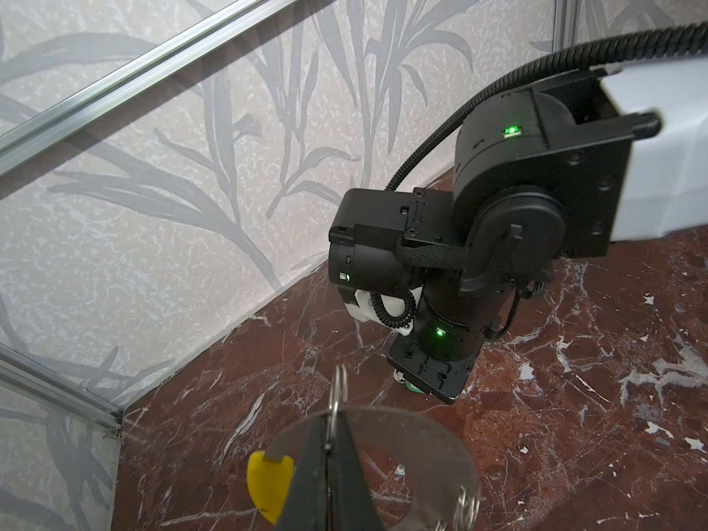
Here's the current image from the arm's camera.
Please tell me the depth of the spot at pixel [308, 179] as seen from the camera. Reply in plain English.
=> The spot at pixel [308, 179] sits about 22.1 in away.
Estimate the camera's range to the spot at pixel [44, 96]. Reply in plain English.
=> It's roughly 13.2 in from the lens.
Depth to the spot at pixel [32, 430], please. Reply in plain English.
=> It's 16.4 in away.
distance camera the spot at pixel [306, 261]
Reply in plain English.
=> It's roughly 24.8 in from the lens.
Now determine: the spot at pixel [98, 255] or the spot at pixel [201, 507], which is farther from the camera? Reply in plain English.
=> The spot at pixel [98, 255], by depth.
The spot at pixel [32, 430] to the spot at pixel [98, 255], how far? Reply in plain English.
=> Straight line: 10.5 in.
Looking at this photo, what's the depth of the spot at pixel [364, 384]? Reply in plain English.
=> That's 15.9 in.
